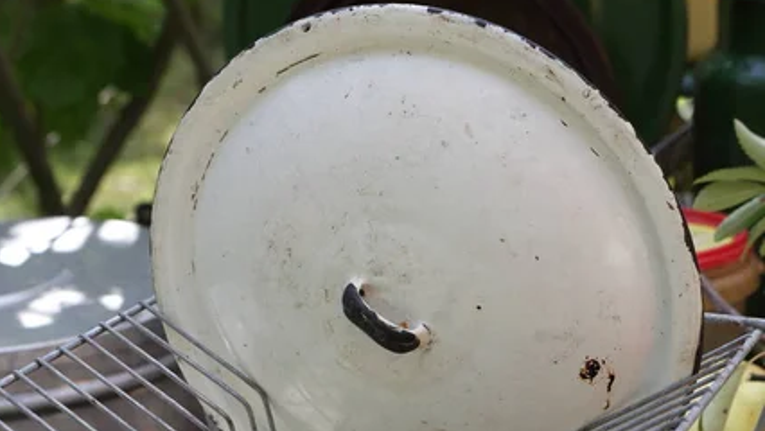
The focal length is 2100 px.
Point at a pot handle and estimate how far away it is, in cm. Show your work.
Location: (383, 325)
Opposite edges: (343, 300), (421, 347)
Size in the image = √((421 - 343)² + (347 - 300)²) = 91 px
Physical size ≈ 5.0 cm
Depth = focal length · physical size / size in the image = 2100 · 5.0 / 91 = 115.4 cm
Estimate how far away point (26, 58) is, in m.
2.121
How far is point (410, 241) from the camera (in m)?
1.170
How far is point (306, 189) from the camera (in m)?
1.192
